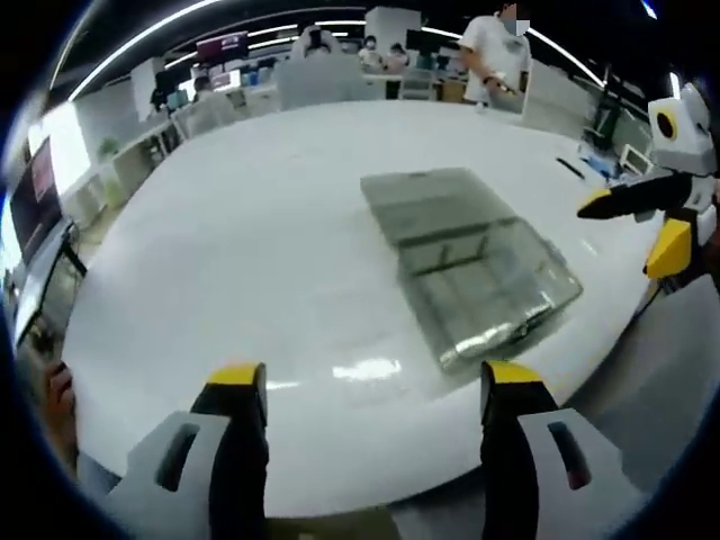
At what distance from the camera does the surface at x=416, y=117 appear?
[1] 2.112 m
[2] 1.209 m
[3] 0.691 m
[3]
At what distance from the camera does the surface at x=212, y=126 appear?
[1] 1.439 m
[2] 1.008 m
[1]
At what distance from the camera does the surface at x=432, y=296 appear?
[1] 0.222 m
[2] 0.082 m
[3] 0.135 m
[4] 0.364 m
[1]
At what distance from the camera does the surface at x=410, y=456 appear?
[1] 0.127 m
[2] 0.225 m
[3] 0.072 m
[1]
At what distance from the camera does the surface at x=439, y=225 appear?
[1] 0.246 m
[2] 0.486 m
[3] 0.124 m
[1]
